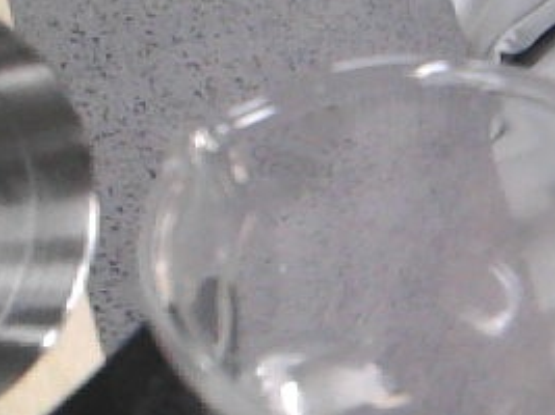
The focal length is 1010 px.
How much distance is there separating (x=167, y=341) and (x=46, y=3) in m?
0.264

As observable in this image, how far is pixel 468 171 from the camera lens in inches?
4.45

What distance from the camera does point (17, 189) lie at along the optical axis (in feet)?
0.437

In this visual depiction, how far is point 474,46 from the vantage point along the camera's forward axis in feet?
1.890

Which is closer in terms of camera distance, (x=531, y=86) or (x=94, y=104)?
(x=531, y=86)

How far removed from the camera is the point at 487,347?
132mm

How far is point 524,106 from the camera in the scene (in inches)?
4.31

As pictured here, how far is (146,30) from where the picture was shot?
1.238 ft

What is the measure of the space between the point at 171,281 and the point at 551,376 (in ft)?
0.179

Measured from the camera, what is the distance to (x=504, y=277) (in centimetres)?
13.2

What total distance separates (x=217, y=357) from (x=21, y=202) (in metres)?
0.039

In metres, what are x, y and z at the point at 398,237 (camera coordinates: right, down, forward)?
(0.014, 0.004, 0.119)

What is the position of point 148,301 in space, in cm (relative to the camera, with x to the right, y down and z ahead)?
(-1.2, 0.9, 10.2)

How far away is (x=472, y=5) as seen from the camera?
1.899 feet

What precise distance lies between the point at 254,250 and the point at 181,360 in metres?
0.017

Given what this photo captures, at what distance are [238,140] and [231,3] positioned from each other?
326 mm

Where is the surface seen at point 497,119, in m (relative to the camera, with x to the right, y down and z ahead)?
(0.024, -0.009, 0.109)

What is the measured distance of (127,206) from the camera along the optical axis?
1.146 feet

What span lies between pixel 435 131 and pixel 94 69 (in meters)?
0.262
